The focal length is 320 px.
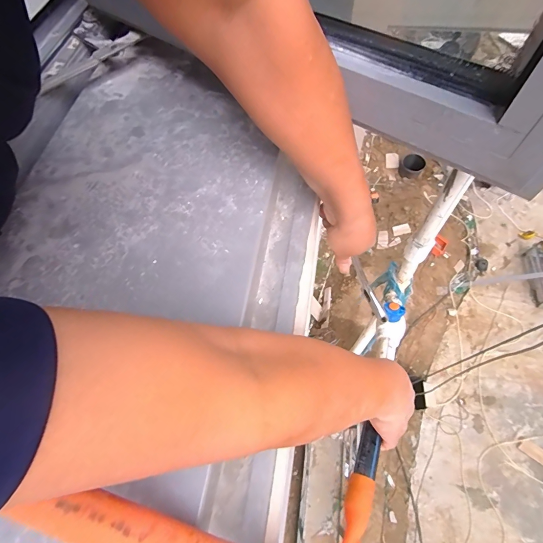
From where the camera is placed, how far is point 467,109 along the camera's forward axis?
0.23 m

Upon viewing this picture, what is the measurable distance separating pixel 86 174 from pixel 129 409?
31.9 centimetres

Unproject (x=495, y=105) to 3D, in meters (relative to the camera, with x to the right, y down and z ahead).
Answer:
(0.163, -0.121, 0.233)

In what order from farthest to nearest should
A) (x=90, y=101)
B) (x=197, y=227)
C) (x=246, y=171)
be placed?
(x=90, y=101) > (x=246, y=171) > (x=197, y=227)

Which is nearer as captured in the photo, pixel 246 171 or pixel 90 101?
pixel 246 171

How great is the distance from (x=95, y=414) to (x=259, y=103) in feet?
0.79

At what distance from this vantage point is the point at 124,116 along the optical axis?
1.317ft

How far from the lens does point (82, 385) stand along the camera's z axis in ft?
0.39

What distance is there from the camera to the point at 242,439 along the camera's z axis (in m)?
0.17

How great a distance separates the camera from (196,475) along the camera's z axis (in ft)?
0.74

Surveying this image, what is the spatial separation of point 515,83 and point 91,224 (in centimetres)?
38.0

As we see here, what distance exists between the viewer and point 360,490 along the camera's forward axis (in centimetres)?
35.4

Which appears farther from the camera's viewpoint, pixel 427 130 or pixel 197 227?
pixel 197 227

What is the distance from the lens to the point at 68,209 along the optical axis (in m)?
0.34

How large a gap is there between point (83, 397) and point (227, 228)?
0.731 ft

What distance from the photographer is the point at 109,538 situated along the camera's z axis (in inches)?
7.06

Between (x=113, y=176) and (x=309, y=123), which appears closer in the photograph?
(x=309, y=123)

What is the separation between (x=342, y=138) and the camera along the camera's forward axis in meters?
0.28

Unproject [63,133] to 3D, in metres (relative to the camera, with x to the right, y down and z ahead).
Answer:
(-0.251, -0.167, 0.388)

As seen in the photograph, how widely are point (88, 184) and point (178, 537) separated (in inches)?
13.15

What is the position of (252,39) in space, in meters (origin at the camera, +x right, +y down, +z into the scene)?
(-0.013, -0.158, 0.219)

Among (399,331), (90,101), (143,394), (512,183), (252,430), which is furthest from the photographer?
(399,331)

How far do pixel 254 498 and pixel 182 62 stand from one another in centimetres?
52.3
